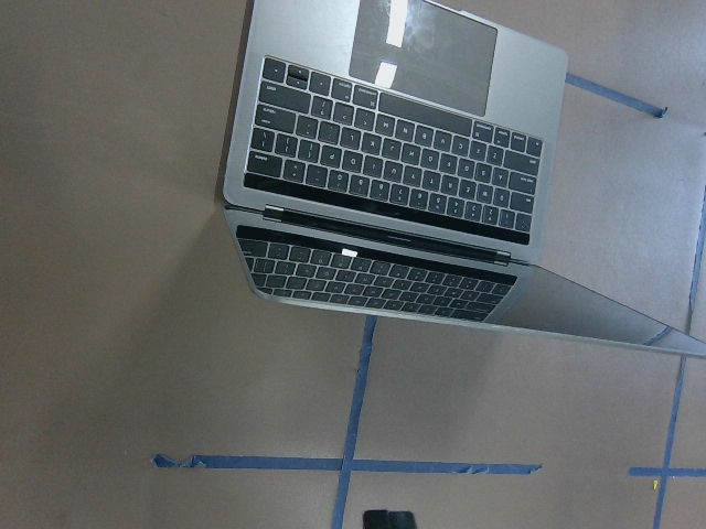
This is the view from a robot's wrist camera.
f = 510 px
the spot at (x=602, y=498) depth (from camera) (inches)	21.8
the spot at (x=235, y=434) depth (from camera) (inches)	16.2
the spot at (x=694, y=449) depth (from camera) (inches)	23.7
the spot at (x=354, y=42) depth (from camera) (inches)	16.8
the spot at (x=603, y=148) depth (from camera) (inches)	21.2
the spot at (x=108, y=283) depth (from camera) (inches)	14.7
